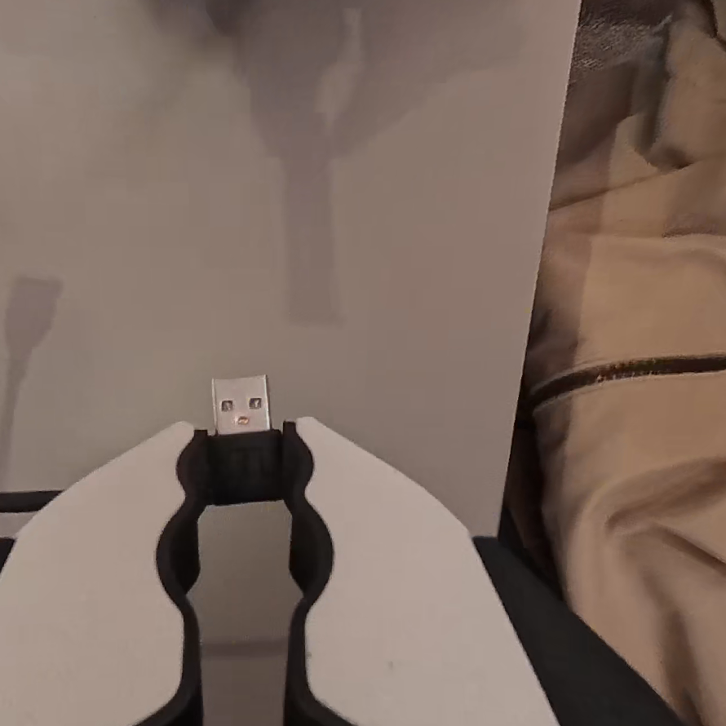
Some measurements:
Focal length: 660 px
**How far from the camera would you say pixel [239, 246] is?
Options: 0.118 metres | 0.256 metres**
0.256 metres

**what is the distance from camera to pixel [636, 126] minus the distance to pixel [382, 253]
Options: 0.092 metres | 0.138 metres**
0.138 metres

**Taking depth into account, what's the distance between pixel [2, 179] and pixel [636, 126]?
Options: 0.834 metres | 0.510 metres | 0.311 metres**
0.311 metres

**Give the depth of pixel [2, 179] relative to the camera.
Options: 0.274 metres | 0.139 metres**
0.274 metres

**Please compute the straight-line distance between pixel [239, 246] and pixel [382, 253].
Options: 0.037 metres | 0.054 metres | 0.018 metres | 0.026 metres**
0.054 metres

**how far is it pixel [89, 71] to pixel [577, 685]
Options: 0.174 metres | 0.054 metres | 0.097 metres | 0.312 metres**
0.312 metres

